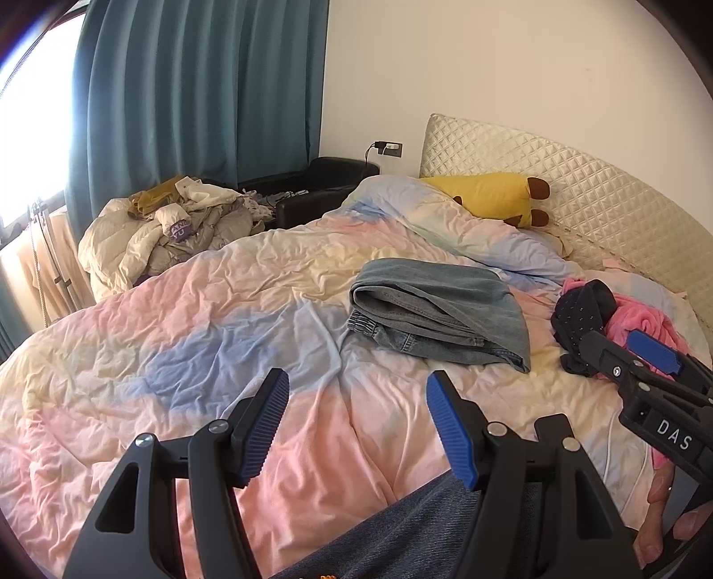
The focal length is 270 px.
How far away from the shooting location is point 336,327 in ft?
1.726

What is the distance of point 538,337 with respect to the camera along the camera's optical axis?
19.23 inches

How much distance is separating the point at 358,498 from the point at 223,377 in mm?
273

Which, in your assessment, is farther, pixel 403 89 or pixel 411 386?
pixel 403 89

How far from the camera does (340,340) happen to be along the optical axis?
50.0 cm

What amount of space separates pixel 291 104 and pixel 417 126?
34.83 inches

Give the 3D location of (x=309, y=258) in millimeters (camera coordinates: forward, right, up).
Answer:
(704, -120, 120)

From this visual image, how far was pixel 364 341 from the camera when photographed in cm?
50.3

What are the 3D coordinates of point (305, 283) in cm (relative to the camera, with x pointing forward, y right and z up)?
(62.1, -11.6, 4.7)

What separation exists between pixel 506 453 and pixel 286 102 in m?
1.973

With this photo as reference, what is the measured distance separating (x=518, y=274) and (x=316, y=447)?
68.5 cm

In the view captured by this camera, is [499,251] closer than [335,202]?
Yes

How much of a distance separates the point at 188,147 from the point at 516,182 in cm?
158.9

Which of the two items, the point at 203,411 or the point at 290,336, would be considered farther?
the point at 290,336

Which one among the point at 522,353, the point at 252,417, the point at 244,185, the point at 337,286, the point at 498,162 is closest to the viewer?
the point at 252,417

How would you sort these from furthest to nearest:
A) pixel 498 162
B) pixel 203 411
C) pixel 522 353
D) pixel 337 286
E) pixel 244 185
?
pixel 244 185
pixel 498 162
pixel 337 286
pixel 522 353
pixel 203 411

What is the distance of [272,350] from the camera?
450mm

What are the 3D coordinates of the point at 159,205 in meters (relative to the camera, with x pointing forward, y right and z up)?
(0.875, -0.829, 0.414)

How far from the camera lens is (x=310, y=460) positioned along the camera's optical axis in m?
0.289

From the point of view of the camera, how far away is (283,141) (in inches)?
61.34

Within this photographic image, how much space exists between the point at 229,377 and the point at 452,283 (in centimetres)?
46.8

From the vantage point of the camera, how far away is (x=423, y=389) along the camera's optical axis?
37.9 centimetres

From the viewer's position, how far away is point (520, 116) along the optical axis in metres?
0.789
